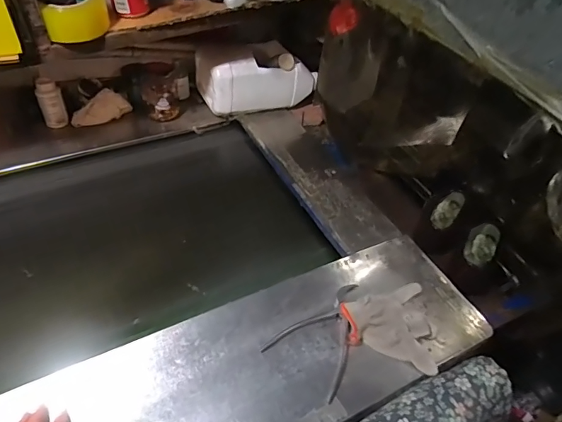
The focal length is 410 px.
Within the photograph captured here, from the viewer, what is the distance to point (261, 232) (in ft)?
2.75

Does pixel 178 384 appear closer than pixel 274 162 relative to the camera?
Yes

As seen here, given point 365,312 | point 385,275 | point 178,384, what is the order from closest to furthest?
1. point 178,384
2. point 365,312
3. point 385,275

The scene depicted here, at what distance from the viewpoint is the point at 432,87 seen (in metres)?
0.77

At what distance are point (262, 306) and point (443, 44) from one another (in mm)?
533

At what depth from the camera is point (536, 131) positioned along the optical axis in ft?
2.10

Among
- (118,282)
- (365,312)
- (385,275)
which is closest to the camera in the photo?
(365,312)

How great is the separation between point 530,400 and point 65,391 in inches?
44.49

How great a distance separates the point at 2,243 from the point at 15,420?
380 millimetres

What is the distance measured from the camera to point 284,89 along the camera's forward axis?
1014 mm

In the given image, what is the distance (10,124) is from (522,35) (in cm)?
97.7

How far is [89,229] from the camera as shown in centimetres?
81.6

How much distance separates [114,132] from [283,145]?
0.40 m

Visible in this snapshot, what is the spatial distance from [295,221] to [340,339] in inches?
10.59

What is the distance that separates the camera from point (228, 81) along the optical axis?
0.94m

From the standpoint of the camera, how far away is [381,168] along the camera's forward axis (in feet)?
3.39

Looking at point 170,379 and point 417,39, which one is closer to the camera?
point 170,379

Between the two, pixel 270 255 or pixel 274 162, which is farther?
pixel 274 162

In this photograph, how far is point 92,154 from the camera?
0.89m

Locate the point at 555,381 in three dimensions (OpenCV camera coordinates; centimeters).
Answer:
(72.2, 44.9, 108.5)

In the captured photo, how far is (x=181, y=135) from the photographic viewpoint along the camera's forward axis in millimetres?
969

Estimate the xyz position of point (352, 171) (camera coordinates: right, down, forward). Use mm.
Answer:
(182, -99, 1047)

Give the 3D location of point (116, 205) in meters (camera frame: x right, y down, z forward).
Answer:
(-0.336, -0.011, 0.843)
